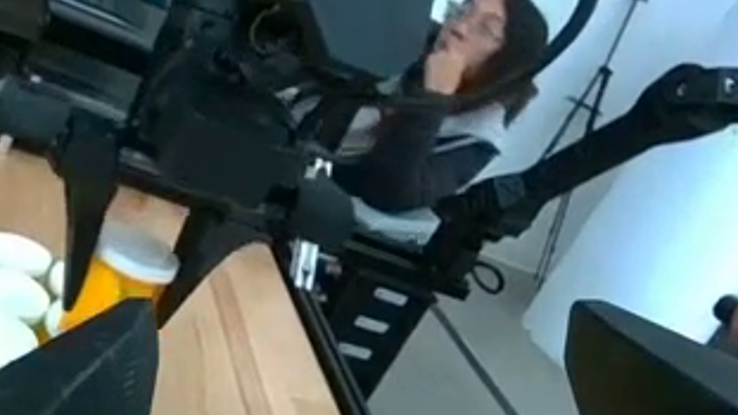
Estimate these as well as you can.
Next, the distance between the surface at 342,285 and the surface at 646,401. 84.6 centimeters
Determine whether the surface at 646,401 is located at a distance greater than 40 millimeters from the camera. Yes
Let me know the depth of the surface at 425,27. 32.3 centimeters.
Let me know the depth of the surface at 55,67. About 105.4 centimeters.
